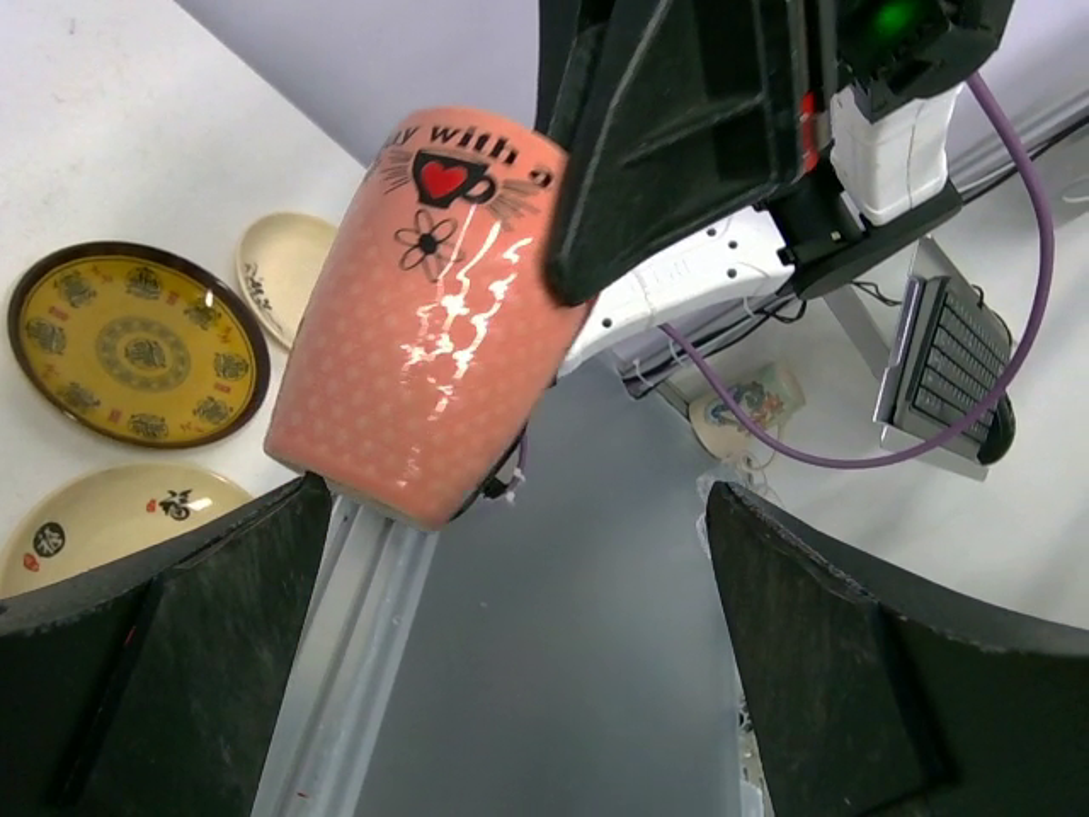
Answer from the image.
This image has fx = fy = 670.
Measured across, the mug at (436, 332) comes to 0.057 m.
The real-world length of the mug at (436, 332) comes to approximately 0.088 m.
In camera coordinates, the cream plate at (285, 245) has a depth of 0.549 m.
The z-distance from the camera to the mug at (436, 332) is 0.138 m.
